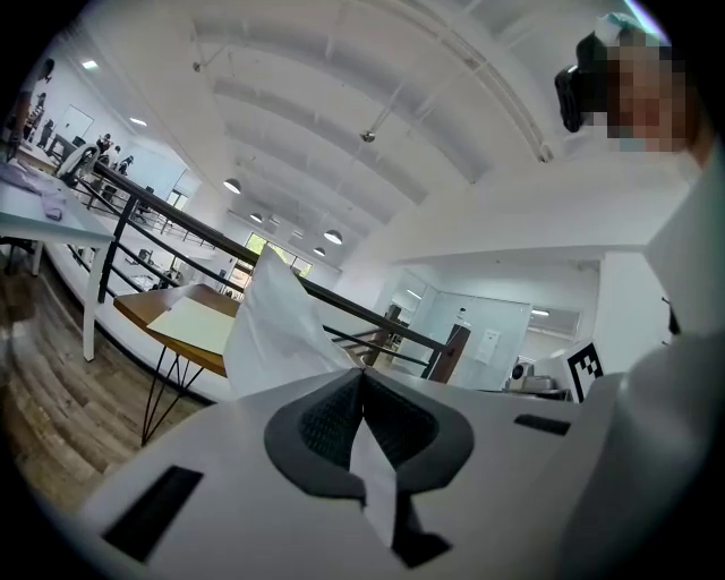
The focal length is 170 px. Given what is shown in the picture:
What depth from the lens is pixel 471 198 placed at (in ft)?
7.159

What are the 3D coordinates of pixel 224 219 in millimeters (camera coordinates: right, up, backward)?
(-4686, 2382, -4781)

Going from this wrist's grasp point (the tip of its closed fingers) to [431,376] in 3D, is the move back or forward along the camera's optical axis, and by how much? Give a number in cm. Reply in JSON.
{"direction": "forward", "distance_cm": 136.7}

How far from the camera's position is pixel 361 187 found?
3.709m

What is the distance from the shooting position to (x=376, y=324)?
1211 mm

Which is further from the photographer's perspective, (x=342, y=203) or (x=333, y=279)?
(x=333, y=279)

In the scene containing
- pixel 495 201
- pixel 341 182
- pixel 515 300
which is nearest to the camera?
pixel 495 201

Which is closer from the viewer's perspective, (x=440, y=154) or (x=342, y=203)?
(x=440, y=154)

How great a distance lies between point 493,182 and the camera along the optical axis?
1.881m

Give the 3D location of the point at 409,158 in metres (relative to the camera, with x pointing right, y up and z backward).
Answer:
(0.855, 2.275, -2.514)

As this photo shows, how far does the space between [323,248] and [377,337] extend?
456.3cm

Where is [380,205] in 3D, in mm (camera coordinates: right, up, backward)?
(492, 2081, -4061)

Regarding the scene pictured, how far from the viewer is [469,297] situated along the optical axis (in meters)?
3.638

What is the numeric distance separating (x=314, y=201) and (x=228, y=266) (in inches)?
163.77

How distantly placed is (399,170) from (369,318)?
312.5 centimetres

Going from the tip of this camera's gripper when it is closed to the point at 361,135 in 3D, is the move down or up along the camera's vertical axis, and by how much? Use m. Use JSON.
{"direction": "up", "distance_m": 1.916}

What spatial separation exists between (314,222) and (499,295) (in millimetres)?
5987

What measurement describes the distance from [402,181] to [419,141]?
1.094 metres

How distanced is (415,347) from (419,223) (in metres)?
2.893

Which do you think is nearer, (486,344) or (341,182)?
(486,344)

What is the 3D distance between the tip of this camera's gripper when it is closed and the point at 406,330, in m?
1.258

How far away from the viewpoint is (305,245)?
6.275m

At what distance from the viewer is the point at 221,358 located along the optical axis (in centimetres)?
37.6

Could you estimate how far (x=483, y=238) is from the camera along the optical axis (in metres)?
1.819

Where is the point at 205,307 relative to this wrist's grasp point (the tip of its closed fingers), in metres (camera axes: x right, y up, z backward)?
(-0.629, -0.026, -0.438)

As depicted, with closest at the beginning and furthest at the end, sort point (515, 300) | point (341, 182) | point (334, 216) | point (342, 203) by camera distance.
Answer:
point (515, 300) < point (341, 182) < point (342, 203) < point (334, 216)

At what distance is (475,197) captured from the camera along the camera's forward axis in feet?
6.990
